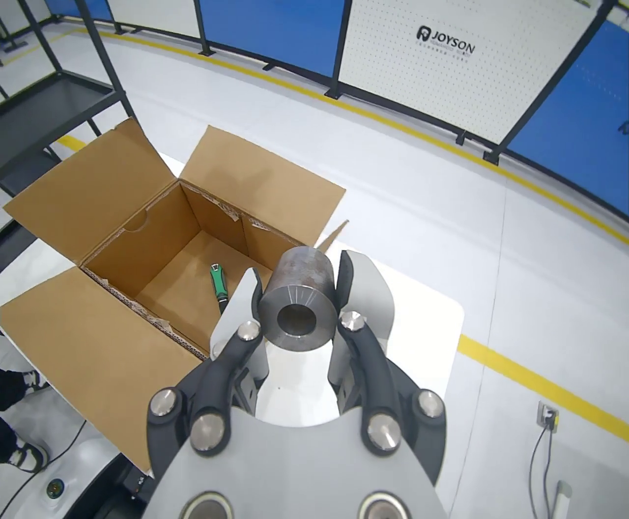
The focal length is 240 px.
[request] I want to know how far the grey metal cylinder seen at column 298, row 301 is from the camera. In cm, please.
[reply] The grey metal cylinder seen at column 298, row 301 sits about 10.6 centimetres away.
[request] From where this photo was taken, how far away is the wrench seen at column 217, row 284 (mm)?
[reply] 506 millimetres or so.
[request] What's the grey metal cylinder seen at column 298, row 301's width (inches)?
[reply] Best guess: 1.4 inches.
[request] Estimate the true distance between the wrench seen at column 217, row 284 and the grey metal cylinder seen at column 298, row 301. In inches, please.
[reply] 17.3 inches
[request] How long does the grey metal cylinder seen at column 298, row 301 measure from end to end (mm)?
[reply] Probably 52 millimetres.
